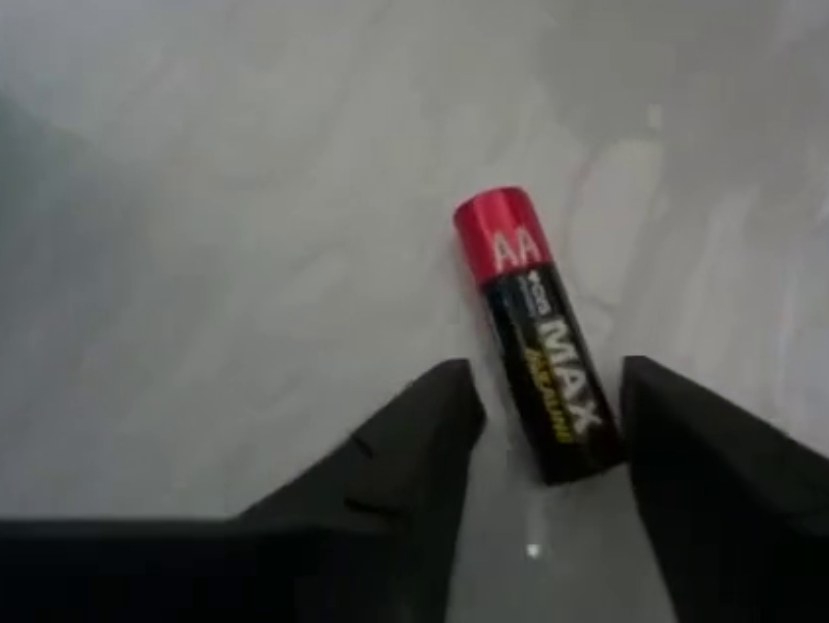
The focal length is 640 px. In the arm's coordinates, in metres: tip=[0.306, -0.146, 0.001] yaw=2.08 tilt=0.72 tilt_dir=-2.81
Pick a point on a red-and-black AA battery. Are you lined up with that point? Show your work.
Red-and-black AA battery: at (551, 376)
Going straight down, the gripper lands at: (538, 385)
Gap right in the image: about -0.001 m
Gap up in the image: about 0.000 m
Image right, in the arm's axes = (cos(yaw), sin(yaw)) = (cos(2.08), sin(2.08)) = (-0.487, 0.873)
Image up, in the arm's axes = (-sin(yaw), cos(yaw)) = (-0.873, -0.487)
Move = gap right * image right + gap up * image up = -0.001 * (-0.487, 0.873) + 0.000 * (-0.873, -0.487) = (0.000, -0.001) m
New position = tip + move = (0.306, -0.146) + (0.000, -0.001) = (0.306, -0.147) m
Length of the move = sqrt(0.000^2 + (-0.001)^2) = 0.001 m
Lined up (within 0.02 m)? 0.001 < 0.02, so yes
